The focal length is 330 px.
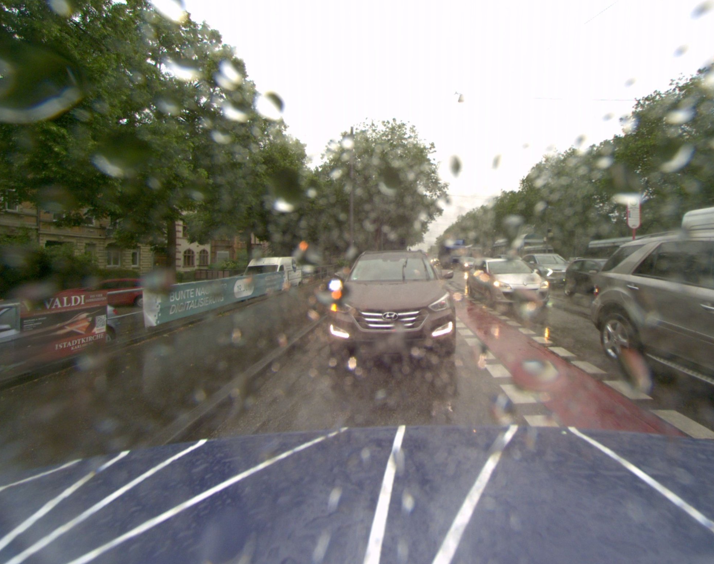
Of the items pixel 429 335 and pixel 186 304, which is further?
pixel 186 304

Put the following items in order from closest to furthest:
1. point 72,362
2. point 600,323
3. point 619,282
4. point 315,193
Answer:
1. point 619,282
2. point 600,323
3. point 72,362
4. point 315,193

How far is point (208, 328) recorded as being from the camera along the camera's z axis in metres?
7.99

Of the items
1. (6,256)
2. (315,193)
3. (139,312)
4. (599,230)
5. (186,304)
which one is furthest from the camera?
(599,230)

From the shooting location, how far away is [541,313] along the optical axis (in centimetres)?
870

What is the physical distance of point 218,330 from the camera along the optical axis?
774 centimetres

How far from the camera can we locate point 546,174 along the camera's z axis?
56.7 m

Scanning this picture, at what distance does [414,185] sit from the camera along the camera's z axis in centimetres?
3292

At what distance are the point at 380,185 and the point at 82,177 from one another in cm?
2656

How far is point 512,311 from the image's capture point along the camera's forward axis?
29.8ft

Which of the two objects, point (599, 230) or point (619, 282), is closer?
point (619, 282)

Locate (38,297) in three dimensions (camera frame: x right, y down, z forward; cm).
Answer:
(-1669, 72, 2041)

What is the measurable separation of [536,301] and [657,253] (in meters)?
5.33

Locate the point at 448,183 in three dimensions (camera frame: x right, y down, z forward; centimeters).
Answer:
(1204, -1275, 4086)

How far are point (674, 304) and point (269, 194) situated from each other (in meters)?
29.5

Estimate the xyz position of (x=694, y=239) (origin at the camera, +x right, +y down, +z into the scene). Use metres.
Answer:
(6.97, -0.86, 5.90)

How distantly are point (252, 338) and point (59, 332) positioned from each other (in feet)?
9.03

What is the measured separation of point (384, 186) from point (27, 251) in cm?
2491

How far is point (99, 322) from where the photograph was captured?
568 centimetres

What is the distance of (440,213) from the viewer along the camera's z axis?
154 ft

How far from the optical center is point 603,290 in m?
4.40

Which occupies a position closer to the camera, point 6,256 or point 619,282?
point 619,282

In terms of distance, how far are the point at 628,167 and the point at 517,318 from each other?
3728 cm
